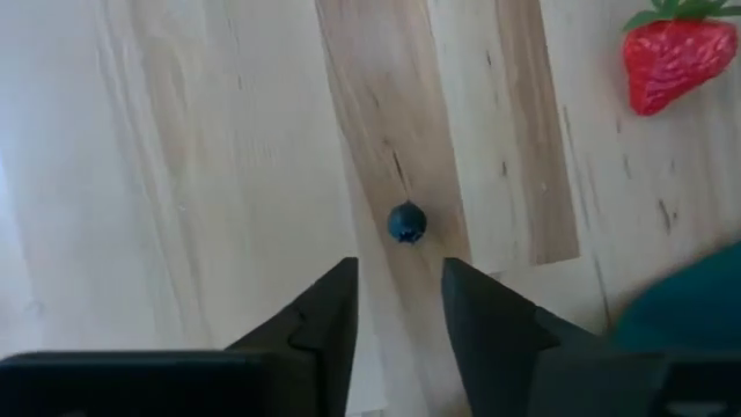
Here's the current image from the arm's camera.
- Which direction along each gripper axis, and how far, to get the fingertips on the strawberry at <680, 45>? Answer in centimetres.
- 9.2 cm right, 6.5 cm up, 4.0 cm forward
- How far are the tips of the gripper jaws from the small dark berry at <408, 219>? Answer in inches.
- Approximately 1.3 in
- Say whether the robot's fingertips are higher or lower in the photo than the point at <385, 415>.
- Higher
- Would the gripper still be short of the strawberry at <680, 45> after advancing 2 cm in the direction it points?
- Yes
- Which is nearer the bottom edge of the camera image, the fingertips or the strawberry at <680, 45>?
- The fingertips
